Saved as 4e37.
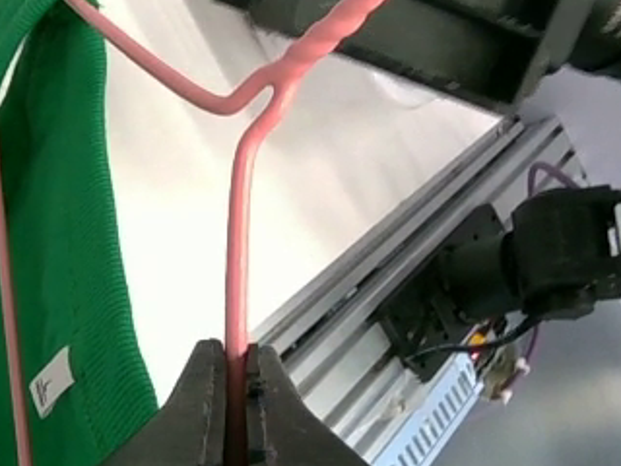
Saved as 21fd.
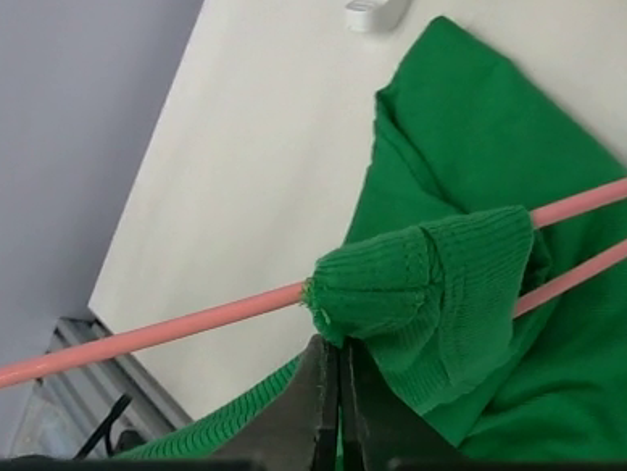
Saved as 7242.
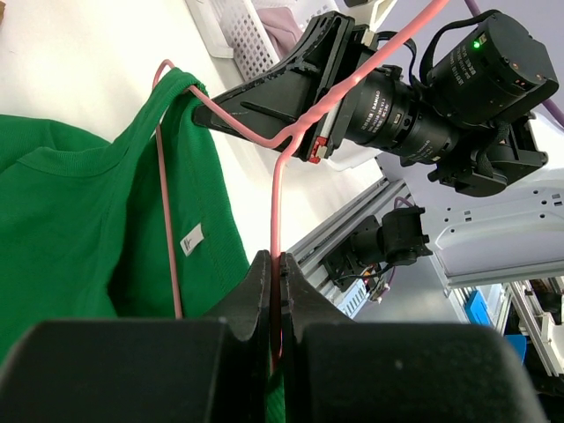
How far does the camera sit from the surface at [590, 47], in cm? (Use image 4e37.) approx. 26.6 cm
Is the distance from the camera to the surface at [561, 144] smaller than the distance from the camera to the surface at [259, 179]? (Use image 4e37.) no
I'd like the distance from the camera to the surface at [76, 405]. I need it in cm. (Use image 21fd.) approx. 63.2 cm
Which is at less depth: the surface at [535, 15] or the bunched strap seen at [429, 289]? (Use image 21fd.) the bunched strap seen at [429, 289]
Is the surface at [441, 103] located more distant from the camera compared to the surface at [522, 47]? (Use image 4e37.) yes
